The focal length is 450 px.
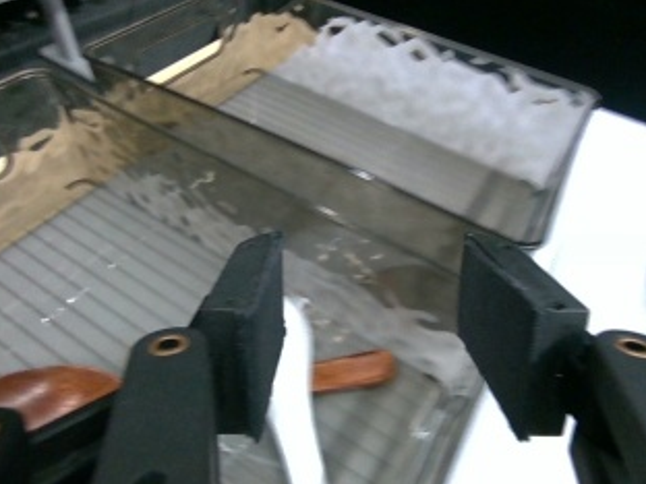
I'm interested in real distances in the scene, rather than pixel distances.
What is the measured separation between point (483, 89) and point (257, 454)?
25.7cm

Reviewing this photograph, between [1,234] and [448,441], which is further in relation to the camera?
[1,234]

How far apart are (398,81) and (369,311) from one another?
189mm

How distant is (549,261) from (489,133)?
10.1cm

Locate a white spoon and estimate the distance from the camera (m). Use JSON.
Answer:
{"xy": [297, 412], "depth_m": 0.196}

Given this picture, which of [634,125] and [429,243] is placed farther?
[634,125]

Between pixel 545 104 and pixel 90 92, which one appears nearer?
pixel 90 92

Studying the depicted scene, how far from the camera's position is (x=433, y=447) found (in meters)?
0.198

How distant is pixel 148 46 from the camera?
0.946ft

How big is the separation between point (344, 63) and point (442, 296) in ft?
0.740

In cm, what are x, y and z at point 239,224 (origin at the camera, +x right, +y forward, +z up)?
(-4.2, 22.6, 0.9)

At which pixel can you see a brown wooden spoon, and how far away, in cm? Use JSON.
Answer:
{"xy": [34, 389], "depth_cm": 18.1}

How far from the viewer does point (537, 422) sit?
0.242 ft

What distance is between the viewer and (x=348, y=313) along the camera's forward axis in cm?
22.4

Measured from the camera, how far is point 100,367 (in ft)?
0.691

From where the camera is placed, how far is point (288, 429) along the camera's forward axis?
19.2 centimetres

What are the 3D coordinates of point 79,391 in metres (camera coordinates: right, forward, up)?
(-0.099, 0.185, -0.061)

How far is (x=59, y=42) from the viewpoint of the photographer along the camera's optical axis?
1.424 metres

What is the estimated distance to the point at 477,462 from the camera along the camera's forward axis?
0.642 ft
